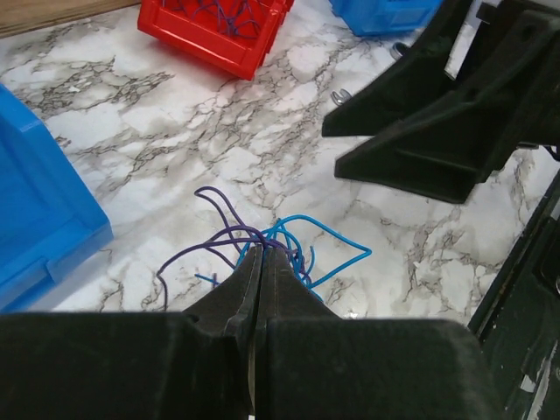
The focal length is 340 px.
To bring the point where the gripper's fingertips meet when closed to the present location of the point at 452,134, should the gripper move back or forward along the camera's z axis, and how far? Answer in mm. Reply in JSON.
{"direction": "forward", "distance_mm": 41}

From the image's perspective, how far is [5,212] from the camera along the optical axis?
23.8cm

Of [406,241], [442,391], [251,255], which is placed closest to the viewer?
[442,391]

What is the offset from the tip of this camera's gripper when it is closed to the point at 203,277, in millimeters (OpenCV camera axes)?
(-55, 30, 116)

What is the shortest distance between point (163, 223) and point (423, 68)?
0.724 ft

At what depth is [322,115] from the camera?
15.26 inches

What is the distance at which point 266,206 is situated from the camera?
311 mm

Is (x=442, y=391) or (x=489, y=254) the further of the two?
(x=489, y=254)

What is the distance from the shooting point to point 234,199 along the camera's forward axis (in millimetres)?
304

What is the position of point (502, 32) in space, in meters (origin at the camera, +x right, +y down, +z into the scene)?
(0.120, -0.099, 0.184)

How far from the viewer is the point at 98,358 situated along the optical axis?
1.23 inches

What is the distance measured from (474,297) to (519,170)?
22.8cm

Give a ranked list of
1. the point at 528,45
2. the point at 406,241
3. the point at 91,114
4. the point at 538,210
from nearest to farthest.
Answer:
1. the point at 528,45
2. the point at 91,114
3. the point at 406,241
4. the point at 538,210

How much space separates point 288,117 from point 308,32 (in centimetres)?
16.0

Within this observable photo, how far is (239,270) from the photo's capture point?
0.367 ft

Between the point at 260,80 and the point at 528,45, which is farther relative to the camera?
the point at 260,80

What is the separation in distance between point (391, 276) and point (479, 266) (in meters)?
0.114

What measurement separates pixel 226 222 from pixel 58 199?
0.125m

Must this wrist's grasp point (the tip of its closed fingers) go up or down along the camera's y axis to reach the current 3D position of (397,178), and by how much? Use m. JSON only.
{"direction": "up", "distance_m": 0.041}

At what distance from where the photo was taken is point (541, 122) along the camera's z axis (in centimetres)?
19.4

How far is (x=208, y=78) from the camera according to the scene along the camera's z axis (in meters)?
0.358

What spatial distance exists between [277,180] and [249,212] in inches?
1.81

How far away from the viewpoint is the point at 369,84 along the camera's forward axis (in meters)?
0.234

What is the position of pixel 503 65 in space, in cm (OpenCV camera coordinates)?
(10.5, -7.1, 16.0)

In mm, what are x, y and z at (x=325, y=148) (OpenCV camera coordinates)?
(46, -70, 366)

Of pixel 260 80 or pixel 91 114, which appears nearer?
pixel 91 114

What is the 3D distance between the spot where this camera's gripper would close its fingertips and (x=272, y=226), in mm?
155
